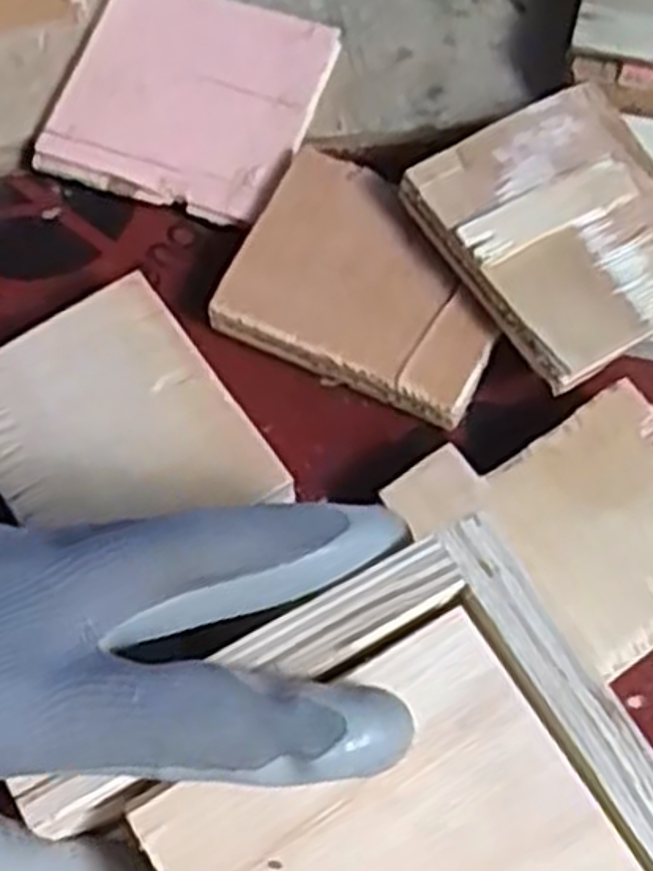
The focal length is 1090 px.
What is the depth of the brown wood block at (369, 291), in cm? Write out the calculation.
Edge pixels: (249, 229), (497, 338)
True span ≈ 9.3 cm
Apparent span = √((497 − 249)² + (338 − 229)²) = 271 px
Distance = focal length × true span / apparent span = 1090 × 9.3 / 271 = 37.4 cm
